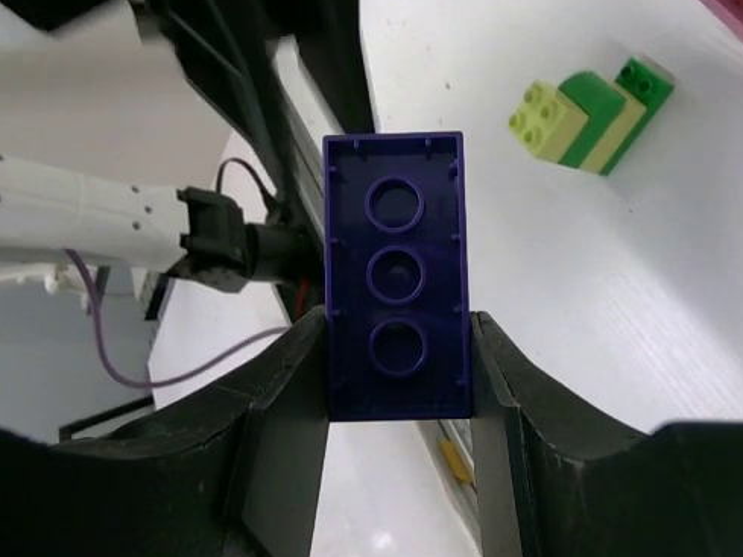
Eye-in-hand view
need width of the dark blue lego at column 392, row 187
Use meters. roughly 0.03 m
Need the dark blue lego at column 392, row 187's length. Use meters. roughly 0.06 m
